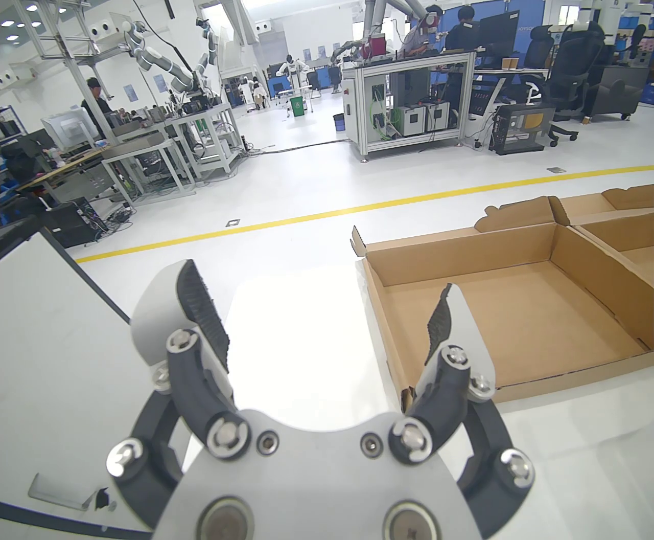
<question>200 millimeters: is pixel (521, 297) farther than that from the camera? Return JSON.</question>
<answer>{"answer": true}</answer>
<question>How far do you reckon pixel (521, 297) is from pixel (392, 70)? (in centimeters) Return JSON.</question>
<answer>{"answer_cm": 298.8}</answer>
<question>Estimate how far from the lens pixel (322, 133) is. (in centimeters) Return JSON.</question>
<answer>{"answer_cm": 412.0}</answer>
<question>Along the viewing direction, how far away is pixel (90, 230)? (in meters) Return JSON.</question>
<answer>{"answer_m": 2.567}</answer>
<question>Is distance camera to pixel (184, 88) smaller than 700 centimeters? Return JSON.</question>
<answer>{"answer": true}</answer>
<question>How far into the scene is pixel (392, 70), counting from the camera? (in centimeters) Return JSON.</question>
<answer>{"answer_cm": 240.5}</answer>
